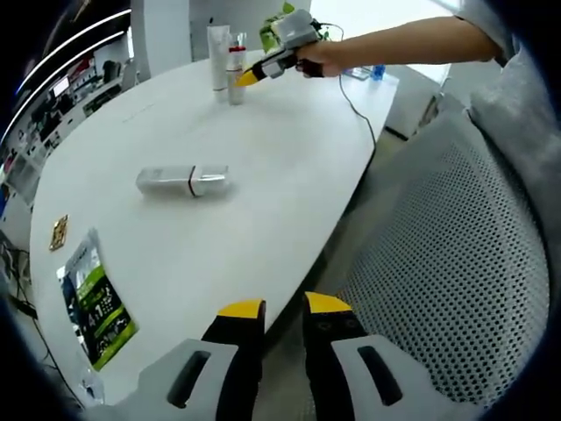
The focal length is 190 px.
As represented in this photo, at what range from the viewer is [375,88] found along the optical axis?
1.955 ft

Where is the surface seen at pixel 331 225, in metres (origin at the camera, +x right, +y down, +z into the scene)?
(0.051, 0.016, 0.193)

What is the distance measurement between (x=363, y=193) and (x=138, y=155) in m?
0.37

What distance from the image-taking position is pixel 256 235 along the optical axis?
0.18 meters

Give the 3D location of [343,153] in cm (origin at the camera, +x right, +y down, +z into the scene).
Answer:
(9.1, -8.8, 26.9)

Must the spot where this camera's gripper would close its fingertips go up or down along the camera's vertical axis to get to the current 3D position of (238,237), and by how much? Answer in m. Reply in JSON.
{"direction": "up", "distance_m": 0.025}

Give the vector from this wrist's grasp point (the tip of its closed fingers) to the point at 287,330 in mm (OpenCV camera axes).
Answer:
(6, 49, 8)

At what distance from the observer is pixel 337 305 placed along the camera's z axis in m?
0.09

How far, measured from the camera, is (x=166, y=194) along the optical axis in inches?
7.14

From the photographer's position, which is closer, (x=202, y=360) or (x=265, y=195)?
(x=202, y=360)

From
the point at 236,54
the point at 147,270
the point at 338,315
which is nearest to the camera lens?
the point at 338,315

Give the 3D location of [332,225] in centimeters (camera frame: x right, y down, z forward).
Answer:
(5.2, 1.6, 19.3)

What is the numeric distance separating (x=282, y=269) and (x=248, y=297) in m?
0.04

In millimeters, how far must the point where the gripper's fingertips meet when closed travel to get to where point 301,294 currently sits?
42

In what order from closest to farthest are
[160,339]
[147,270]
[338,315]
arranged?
[338,315] → [160,339] → [147,270]

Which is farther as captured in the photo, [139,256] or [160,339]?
[139,256]

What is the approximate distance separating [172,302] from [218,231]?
0.280 feet

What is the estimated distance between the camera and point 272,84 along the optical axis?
44.9cm

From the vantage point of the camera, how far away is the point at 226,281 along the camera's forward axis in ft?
0.49

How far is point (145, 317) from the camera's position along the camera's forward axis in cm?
11.6

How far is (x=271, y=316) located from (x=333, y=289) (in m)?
0.06

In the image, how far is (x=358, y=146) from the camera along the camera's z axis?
11.36 inches

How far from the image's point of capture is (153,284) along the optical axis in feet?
0.45

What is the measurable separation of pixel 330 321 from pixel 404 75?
7.741 ft

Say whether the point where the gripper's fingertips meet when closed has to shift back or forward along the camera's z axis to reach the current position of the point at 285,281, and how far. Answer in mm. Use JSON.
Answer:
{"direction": "forward", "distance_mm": 31}

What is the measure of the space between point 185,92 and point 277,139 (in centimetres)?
39.9

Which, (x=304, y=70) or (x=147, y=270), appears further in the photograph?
(x=304, y=70)
